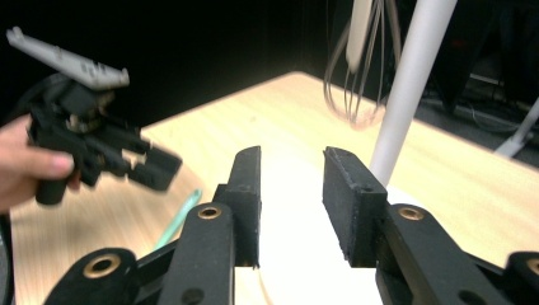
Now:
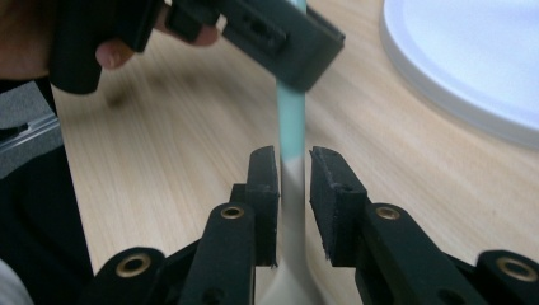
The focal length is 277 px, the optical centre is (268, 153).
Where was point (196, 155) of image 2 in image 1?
out of view
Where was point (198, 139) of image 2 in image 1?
out of view
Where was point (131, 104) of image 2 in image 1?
out of view
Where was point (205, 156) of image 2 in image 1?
out of view
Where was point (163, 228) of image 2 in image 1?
out of view
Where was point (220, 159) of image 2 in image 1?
out of view
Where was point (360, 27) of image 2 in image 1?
hidden
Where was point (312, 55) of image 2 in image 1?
moved
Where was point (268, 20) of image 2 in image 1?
out of view
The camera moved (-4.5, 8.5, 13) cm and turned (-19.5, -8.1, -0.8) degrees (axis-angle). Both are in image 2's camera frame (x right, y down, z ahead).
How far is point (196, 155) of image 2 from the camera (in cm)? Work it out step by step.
Match in image 1: out of view, so can't triangulate
Depth ≈ 15.7 cm
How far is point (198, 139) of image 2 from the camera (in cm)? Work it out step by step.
Match in image 1: out of view, so can't triangulate
Depth ≈ 16.4 cm
